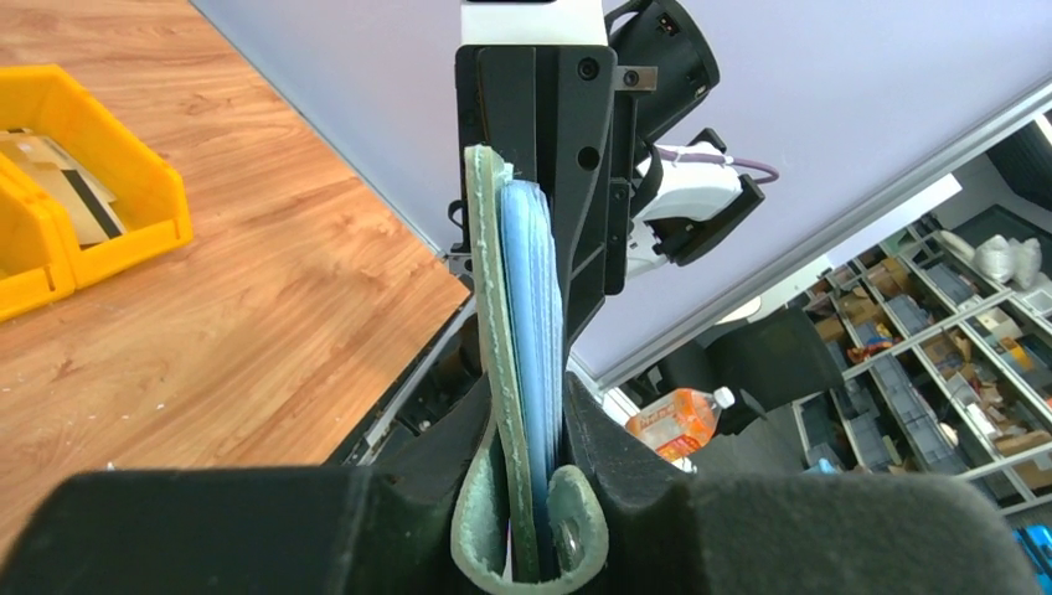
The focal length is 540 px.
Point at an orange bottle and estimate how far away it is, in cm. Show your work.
Location: (674, 427)
Opposite edges: (669, 395), (702, 445)
Size in the image = √((702 − 669)² + (445 − 395)²) = 60 px
Physical size ≈ 9.7 cm
Depth = focal length × physical size ÷ size in the image = 540 × 9.7 ÷ 60 = 87.3 cm
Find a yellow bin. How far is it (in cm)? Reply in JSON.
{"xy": [49, 105], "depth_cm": 48.6}
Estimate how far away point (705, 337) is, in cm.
298.8
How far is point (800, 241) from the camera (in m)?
0.825
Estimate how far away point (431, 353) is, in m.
0.732
